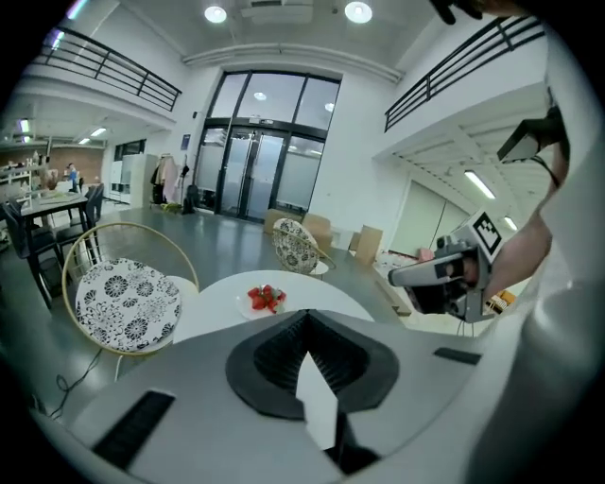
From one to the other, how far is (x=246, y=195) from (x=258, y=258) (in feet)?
7.304

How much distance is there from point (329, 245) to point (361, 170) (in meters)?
2.116

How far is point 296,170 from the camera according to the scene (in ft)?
11.331

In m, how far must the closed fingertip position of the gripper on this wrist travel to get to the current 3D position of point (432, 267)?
0.166

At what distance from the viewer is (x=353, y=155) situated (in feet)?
9.982

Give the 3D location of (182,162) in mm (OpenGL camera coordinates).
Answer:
(-3192, 2092, -2809)

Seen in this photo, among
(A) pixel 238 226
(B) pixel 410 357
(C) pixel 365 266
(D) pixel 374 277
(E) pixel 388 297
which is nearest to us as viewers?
(B) pixel 410 357

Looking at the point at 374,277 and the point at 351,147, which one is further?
the point at 351,147

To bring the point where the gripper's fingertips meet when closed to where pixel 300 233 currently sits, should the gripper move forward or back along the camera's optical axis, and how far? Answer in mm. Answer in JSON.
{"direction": "forward", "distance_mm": 692}

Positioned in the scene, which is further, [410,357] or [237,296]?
[237,296]

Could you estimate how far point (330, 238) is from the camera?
251.0 centimetres

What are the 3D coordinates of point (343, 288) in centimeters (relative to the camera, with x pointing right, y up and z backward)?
(54.2, -65.2, -185.8)

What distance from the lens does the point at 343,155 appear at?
3055 mm

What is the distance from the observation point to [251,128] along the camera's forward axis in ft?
10.262

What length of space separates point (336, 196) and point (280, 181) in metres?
1.486

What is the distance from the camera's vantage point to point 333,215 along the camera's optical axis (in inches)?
135.64

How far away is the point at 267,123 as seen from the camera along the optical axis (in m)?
3.053

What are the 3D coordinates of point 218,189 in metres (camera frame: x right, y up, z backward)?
(-2.377, 1.448, -3.525)

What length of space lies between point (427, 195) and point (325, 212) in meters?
3.206

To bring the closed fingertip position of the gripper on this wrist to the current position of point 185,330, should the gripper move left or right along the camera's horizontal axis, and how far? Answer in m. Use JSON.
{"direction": "left", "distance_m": 0.244}

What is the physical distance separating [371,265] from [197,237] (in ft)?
12.332

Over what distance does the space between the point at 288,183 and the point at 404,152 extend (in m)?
2.957

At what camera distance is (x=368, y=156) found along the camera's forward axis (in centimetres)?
302.6

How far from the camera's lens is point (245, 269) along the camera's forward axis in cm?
189.5

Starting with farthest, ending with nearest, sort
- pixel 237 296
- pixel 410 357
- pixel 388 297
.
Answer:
pixel 388 297 > pixel 237 296 > pixel 410 357

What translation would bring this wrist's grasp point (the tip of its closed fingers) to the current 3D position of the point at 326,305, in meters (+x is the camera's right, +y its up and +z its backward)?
(0.060, -0.141, -0.294)
